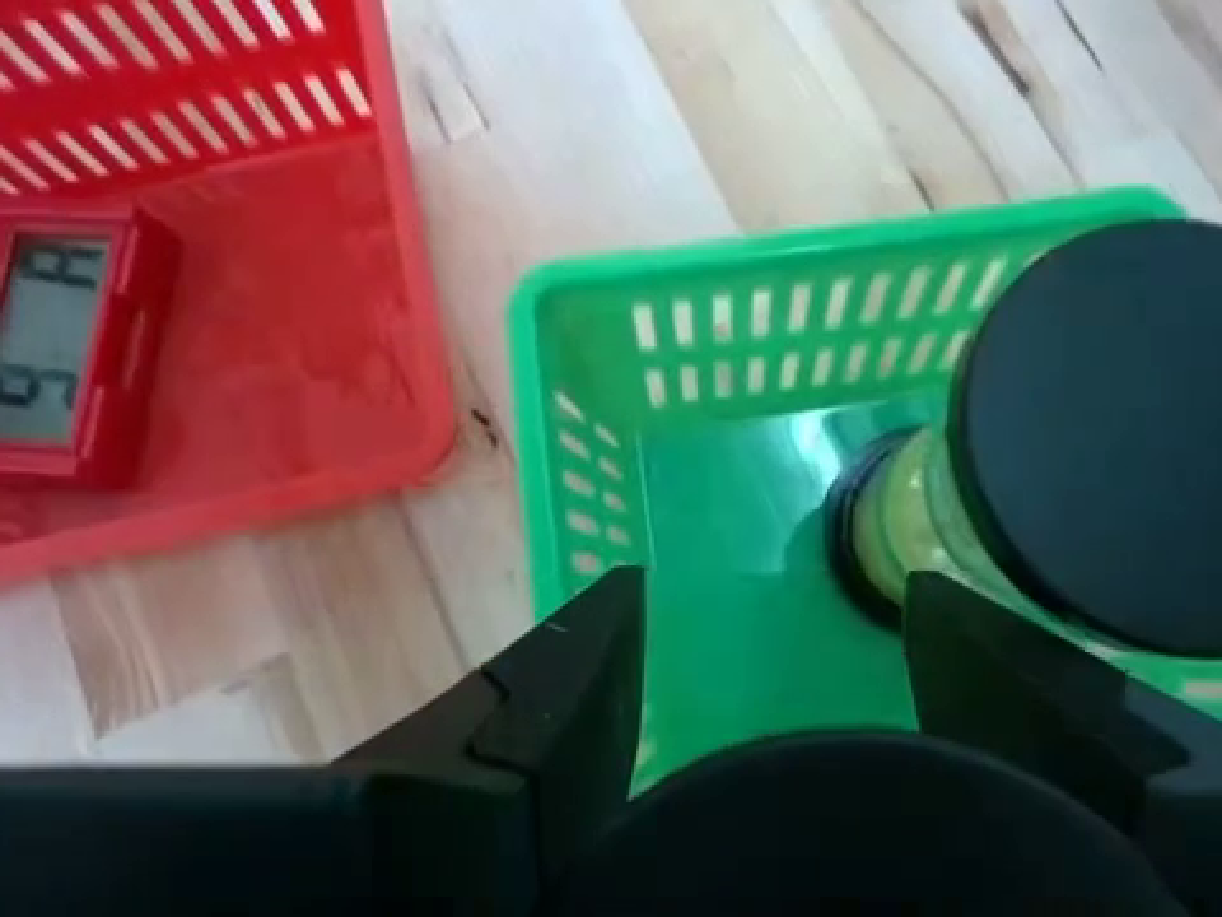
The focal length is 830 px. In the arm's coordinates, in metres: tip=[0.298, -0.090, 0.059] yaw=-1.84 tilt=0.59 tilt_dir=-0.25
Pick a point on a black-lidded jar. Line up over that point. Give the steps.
Black-lidded jar: pixel (1182, 436)
Going straight down, the gripper lands at: (753, 627)
Gap right in the image ≈ 0.037 m
Gap up in the image ≈ 0.014 m
Image right, in the arm's axes = (cos(yaw), sin(yaw)) = (cos(-1.84), sin(-1.84)) = (-0.266, -0.964)
Image up, in the arm's axes = (-sin(yaw), cos(yaw)) = (0.964, -0.266)
Move = gap right × image right + gap up × image up = 0.037 × (-0.266, -0.964) + 0.014 × (0.964, -0.266) = (0.004, -0.039) m
Target = tip + move = (0.298, -0.090) + (0.004, -0.039) = (0.302, -0.129) m
Distance to move = √(0.004² + (-0.039)²) = 0.039 m
Lined up to begin with (within 0.02 m)? 0.039 ≥ 0.02, so no
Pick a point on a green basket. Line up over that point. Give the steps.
Green basket: pixel (724, 510)
Going straight down, the gripper lands at: (753, 627)
Gap right in the image ≈ -0.006 m
Gap up in the image ≈ 0.025 m
Image right, in the arm's axes = (cos(yaw), sin(yaw)) = (cos(-1.84), sin(-1.84)) = (-0.266, -0.964)
Image up, in the arm's axes = (-sin(yaw), cos(yaw)) = (0.964, -0.266)
Move = gap right × image right + gap up × image up = -0.006 × (-0.266, -0.964) + 0.025 × (0.964, -0.266) = (0.026, -0.001) m
Target = tip + move = (0.298, -0.090) + (0.026, -0.001) = (0.324, -0.091) m
Distance to move = √(0.026² + (-0.001)²) = 0.026 m
Lined up to begin with (within 0.02 m)? 0.026 ≥ 0.02, so no
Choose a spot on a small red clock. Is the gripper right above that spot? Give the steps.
Small red clock: pixel (36, 345)
Going straight down, the gripper lands at: (753, 627)
Gap right in the image ≈ -0.156 m
Gap up in the image ≈ 0.059 m
Image right, in the arm's axes = (cos(yaw), sin(yaw)) = (cos(-1.84), sin(-1.84)) = (-0.266, -0.964)
Image up, in the arm's axes = (-sin(yaw), cos(yaw)) = (0.964, -0.266)
Move = gap right × image right + gap up × image up = -0.156 × (-0.266, -0.964) + 0.059 × (0.964, -0.266) = (0.098, 0.135) m
Target = tip + move = (0.298, -0.090) + (0.098, 0.135) = (0.396, 0.045) m
Distance to move = √(0.098² + 0.135²) = 0.167 m
Lined up (within 0.02 m)? 0.167 ≥ 0.02, so no
